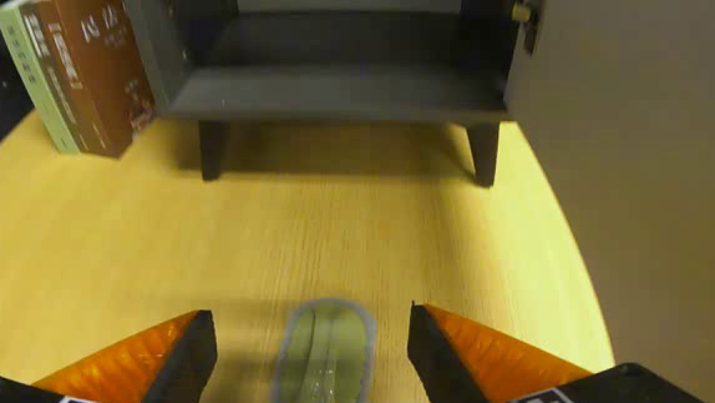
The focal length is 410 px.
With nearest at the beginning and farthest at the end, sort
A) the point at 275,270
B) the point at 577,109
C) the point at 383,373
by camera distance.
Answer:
the point at 577,109
the point at 383,373
the point at 275,270

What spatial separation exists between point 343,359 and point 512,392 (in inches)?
9.44

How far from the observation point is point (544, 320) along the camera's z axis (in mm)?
328

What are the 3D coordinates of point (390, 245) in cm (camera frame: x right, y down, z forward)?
(3.2, 4.9, 39.5)

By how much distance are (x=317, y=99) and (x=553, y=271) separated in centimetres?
30.0

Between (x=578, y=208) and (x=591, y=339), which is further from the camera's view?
(x=591, y=339)

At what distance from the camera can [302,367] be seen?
30.3 centimetres

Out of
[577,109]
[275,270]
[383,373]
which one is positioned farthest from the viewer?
[275,270]

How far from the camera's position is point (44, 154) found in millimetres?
485

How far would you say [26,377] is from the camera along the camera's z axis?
25.4 cm

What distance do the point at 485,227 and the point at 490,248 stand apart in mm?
29

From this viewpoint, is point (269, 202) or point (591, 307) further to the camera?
point (269, 202)

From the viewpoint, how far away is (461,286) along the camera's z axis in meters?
0.36

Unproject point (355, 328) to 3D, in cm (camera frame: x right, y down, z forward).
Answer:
(0.1, 12.3, 33.0)

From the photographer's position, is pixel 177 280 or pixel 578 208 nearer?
pixel 578 208

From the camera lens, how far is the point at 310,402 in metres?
0.28

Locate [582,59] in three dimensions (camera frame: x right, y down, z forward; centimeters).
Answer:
(15.0, -9.8, 22.2)

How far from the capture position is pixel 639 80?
17.0cm

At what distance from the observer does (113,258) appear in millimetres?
368

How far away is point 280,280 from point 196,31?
1.053ft

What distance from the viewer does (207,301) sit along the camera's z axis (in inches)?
13.53

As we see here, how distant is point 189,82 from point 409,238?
0.964 feet

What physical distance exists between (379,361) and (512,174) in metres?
0.29
